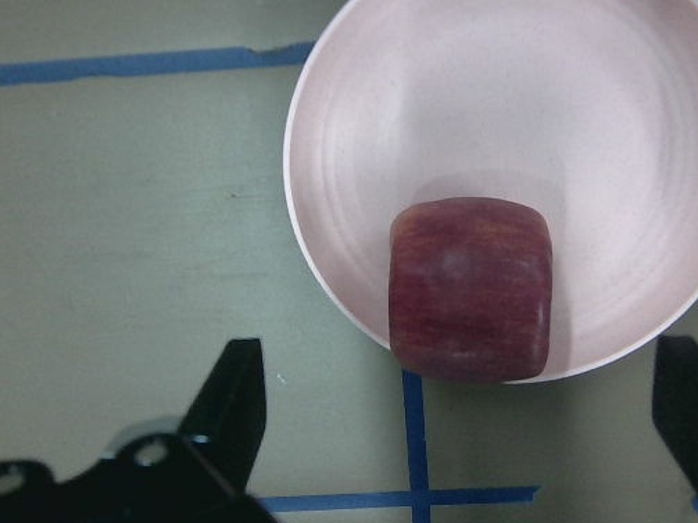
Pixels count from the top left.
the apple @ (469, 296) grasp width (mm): 60
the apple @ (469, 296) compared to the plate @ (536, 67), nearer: apple
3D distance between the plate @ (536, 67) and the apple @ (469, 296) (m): 0.11
